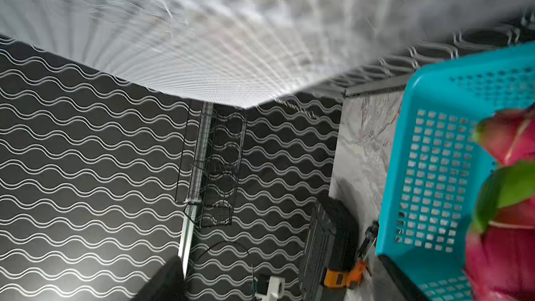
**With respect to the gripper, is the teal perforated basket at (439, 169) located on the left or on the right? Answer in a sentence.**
To reach the teal perforated basket at (439, 169), the hand has to go right.

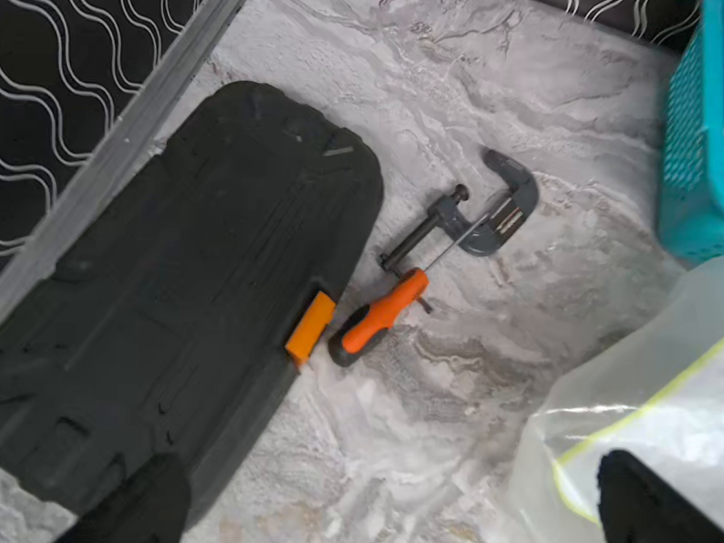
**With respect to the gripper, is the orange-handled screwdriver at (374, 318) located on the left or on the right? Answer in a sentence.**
To reach the orange-handled screwdriver at (374, 318), the hand has to go left.

